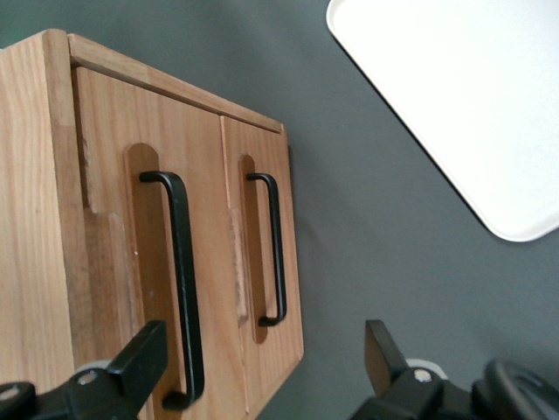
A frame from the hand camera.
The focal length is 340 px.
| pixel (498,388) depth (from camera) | 3.4 in. |
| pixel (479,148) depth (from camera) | 15.4 in. |
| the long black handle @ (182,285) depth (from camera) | 9.1 in. |
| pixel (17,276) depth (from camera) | 7.9 in. |
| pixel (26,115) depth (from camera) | 7.5 in. |
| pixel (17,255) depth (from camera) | 7.9 in. |
